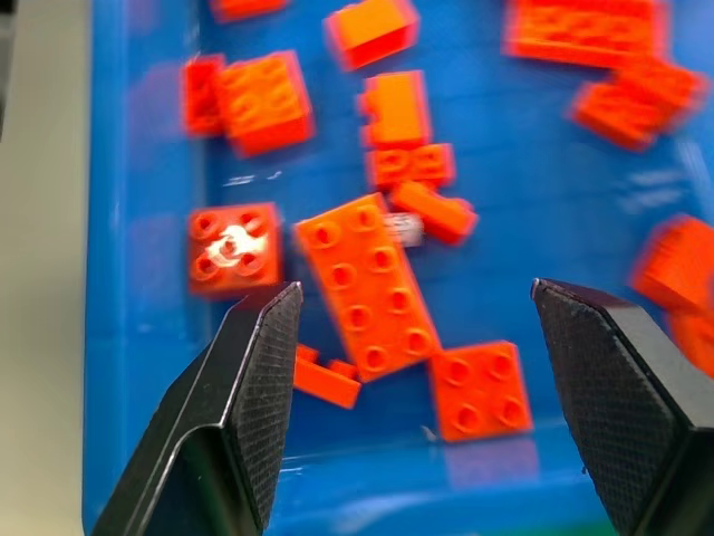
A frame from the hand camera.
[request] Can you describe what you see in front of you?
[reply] I see a number of toy building bricks scattered in a plastic tray, with the two dark jaws of my gripper reaching in from the bottom corners.
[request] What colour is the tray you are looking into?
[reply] The tray is blue.
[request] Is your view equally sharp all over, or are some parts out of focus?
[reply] Some parts are blurry, especially towards the edges.
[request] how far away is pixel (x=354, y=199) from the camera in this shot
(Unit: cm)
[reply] Pixel (x=354, y=199) is at a depth of 17.6 cm.
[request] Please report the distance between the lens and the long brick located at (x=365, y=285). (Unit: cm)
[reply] The camera is separated from the long brick located at (x=365, y=285) by 15.0 cm.
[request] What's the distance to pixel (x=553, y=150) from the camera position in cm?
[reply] Pixel (x=553, y=150) is at a depth of 18.4 cm.
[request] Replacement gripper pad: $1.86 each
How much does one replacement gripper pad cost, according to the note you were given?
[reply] $1.86
